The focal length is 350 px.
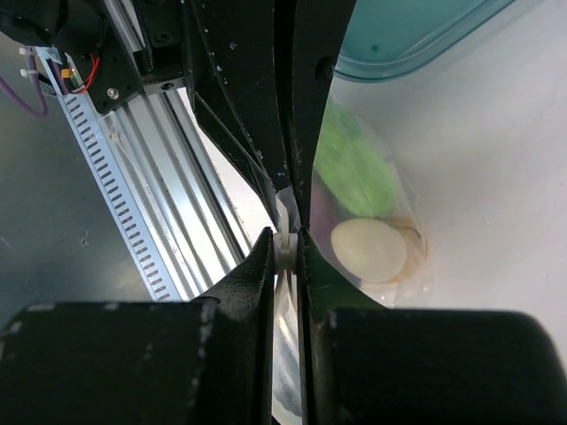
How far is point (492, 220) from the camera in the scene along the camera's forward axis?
362 millimetres

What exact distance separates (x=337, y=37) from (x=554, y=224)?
34.8 centimetres

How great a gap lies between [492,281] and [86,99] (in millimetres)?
548

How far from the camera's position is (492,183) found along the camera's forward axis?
1.179 feet

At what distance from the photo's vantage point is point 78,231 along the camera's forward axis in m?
0.483

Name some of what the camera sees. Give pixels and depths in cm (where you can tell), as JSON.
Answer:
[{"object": "white zipper slider", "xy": [285, 252]}, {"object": "white ball", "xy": [368, 250], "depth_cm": 27.4}]

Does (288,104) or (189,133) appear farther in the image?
(189,133)

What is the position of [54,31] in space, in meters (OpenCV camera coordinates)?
(-0.248, -0.195, 0.365)

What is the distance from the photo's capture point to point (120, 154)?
18.12 inches

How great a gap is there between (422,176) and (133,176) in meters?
0.361

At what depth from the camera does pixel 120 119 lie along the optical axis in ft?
1.499

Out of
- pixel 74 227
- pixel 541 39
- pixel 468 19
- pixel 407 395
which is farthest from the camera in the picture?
pixel 74 227

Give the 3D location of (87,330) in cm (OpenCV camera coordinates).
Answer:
(-1.9, 1.1, 3.3)

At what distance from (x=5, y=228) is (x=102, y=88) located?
267 mm

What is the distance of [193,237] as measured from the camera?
1.456 feet

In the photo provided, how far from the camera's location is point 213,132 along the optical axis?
0.139 metres

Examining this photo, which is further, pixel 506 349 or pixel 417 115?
pixel 417 115

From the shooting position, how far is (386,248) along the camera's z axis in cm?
27.5
